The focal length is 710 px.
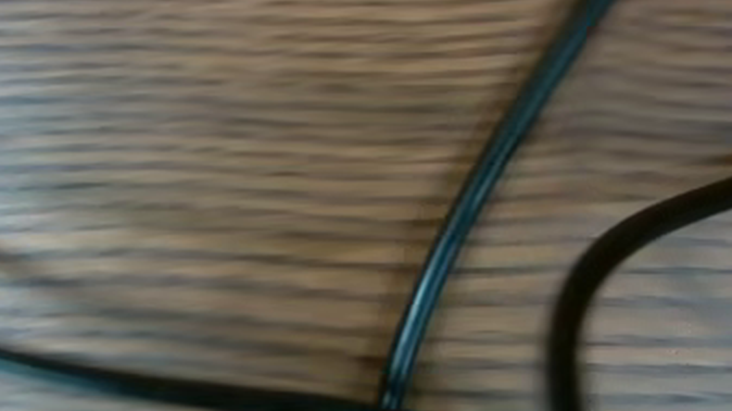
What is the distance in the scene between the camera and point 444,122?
8.9 centimetres

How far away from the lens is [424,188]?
0.089 m

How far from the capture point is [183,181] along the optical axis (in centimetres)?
8.8

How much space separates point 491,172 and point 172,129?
0.040 metres

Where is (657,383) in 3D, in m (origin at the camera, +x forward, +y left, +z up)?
(0.093, -0.038, -0.023)

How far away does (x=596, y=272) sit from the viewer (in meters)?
0.091

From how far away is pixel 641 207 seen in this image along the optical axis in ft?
0.298

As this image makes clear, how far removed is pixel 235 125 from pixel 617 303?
0.053 m

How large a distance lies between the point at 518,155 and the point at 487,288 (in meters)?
0.017

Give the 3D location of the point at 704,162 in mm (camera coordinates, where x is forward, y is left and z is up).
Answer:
(91, -41, 5)

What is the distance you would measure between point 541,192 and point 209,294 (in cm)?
4.4

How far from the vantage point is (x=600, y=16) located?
8.8cm

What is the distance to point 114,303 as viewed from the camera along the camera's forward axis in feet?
0.290

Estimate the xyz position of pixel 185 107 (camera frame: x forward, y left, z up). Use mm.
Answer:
(87, 22, 12)

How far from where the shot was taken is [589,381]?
9.3 cm

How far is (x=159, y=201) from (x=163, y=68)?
0.016 meters

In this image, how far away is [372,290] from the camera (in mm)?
90
